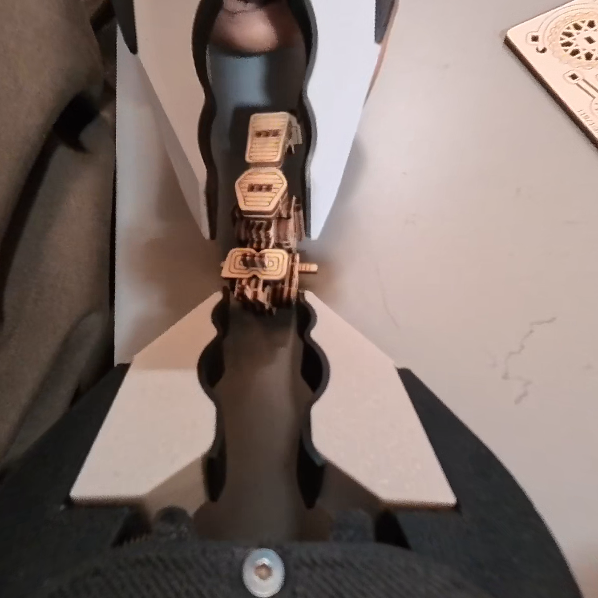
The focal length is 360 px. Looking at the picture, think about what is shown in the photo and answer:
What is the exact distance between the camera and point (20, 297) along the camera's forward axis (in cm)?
14.0

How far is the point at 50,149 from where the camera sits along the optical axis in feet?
0.532

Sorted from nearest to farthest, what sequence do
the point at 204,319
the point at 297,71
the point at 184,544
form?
the point at 184,544, the point at 204,319, the point at 297,71

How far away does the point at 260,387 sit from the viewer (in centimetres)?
14.6

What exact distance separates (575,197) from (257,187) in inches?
5.28

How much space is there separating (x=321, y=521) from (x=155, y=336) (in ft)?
0.337

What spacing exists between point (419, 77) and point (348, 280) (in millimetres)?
114

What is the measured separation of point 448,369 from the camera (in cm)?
14.4

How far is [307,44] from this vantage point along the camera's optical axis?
5.13 inches

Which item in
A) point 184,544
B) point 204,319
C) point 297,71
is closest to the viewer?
point 184,544

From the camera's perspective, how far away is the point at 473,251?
0.160 meters

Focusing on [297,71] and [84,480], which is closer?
[84,480]

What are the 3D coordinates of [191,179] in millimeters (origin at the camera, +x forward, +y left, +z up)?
(133, 40, 43)

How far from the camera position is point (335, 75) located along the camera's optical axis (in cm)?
12.4

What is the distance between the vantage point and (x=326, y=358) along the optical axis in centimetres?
9.6

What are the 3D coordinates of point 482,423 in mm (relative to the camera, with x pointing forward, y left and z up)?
(137, -67, -47)

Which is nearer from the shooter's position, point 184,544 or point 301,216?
point 184,544

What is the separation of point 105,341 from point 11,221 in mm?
64

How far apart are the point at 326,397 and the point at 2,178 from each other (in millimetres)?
158

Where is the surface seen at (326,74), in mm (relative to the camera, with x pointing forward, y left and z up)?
(124, -8, 72)

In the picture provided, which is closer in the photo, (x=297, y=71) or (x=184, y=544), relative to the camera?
(x=184, y=544)

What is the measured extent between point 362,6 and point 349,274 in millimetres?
89

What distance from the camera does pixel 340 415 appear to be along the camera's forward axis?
0.079 metres
